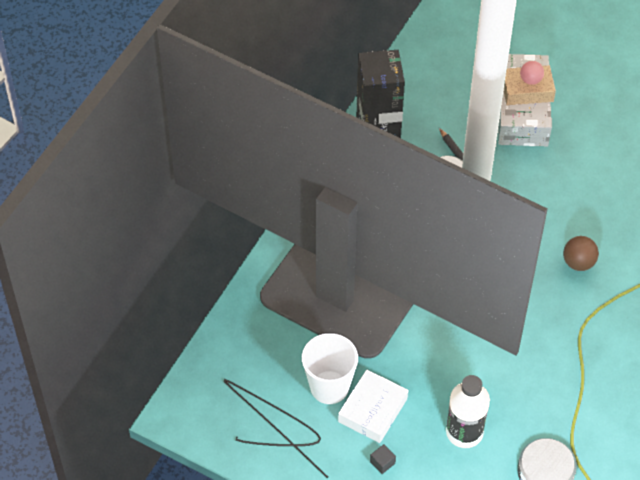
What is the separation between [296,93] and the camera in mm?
2329

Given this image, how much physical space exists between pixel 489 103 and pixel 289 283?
0.508 meters

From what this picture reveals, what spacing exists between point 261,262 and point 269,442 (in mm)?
324

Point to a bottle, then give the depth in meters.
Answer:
(467,412), 2.458 meters

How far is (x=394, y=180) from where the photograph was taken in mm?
2358

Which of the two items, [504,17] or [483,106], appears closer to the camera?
[504,17]

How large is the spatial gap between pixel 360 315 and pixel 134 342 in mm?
441

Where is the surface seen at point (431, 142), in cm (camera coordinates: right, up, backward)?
(18.9, 16.5, -286.3)

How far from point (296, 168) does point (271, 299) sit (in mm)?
287

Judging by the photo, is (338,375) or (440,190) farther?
(338,375)

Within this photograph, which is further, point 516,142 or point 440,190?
point 516,142

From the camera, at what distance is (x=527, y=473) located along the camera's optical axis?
248.4cm

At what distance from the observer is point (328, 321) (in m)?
2.656

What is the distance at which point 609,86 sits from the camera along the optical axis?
2932 mm

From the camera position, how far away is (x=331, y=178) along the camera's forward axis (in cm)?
244.4

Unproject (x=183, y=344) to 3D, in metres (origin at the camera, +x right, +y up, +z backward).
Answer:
(-0.252, -0.193, -3.120)

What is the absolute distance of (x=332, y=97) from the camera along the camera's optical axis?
3323mm

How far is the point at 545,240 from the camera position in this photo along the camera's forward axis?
2754 millimetres
